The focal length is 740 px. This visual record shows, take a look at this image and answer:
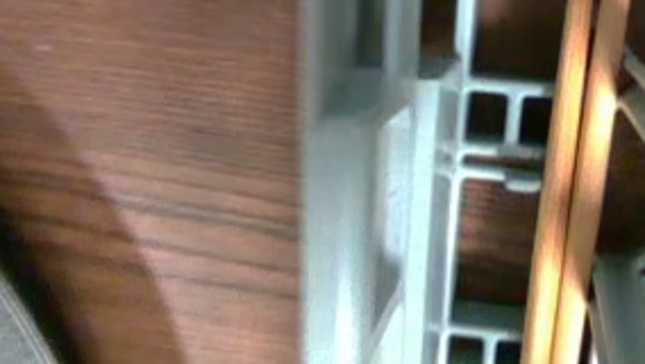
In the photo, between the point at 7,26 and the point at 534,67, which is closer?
the point at 534,67

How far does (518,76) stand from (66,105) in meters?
0.135

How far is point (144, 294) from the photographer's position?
24.8 centimetres

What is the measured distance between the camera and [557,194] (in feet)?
0.581

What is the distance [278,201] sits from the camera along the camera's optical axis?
0.226m

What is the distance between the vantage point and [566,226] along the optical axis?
179 millimetres

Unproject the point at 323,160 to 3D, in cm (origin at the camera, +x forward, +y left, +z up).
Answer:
(10.9, -0.1, 0.3)

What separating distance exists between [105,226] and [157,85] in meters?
0.050

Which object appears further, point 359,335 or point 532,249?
point 532,249

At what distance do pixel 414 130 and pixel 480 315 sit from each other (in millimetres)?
81

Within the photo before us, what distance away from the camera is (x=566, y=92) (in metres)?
0.171

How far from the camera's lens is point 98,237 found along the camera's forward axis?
0.246m

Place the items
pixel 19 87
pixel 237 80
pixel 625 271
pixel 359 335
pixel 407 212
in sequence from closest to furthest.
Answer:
1. pixel 359 335
2. pixel 407 212
3. pixel 625 271
4. pixel 237 80
5. pixel 19 87

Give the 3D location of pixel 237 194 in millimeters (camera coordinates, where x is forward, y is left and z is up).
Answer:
(229, 24, -4)

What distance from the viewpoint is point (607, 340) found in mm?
149

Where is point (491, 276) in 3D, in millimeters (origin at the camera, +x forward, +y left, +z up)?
(204, -48, -27)

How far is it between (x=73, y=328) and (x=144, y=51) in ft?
0.320

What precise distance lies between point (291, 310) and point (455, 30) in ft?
0.331

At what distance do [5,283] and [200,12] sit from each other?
109 millimetres

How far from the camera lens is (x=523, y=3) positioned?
182 mm

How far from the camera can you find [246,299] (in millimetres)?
238

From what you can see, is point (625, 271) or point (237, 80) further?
point (237, 80)

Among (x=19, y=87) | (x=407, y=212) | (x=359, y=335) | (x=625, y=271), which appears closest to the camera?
(x=359, y=335)
